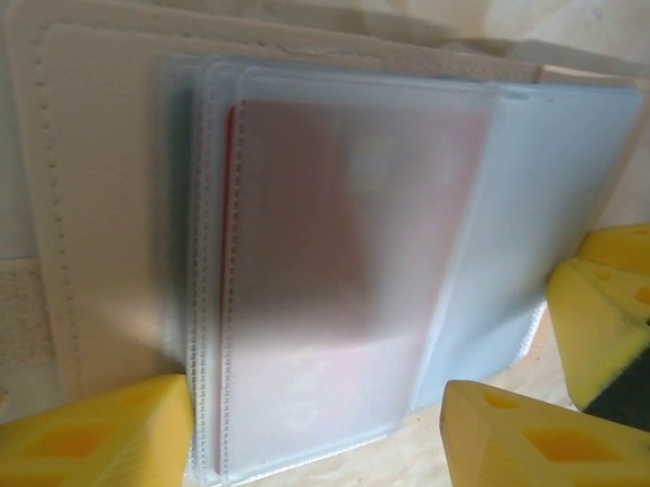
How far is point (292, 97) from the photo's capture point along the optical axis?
7.0cm

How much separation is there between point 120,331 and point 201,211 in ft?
0.102

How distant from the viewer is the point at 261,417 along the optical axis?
0.101 meters

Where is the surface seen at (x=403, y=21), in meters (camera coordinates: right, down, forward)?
(0.015, -0.044, 0.086)

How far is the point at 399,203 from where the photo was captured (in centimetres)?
9.0

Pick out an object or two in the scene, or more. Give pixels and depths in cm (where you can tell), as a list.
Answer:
- red card (345,257): 8.9 cm
- clear sleeves (558,190)

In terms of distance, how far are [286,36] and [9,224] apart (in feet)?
0.184

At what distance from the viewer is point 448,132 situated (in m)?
0.089

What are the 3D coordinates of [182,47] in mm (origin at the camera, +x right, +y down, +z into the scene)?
(-23, -31, 69)

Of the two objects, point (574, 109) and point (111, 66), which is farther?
point (574, 109)

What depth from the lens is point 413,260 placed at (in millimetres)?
101

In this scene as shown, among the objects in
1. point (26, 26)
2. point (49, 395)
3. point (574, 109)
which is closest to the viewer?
point (26, 26)

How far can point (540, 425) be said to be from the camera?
0.072 metres

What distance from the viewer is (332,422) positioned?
0.372 ft

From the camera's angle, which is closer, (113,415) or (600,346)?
(113,415)

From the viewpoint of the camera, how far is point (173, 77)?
0.070 metres

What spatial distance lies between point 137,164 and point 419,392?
10.2 centimetres
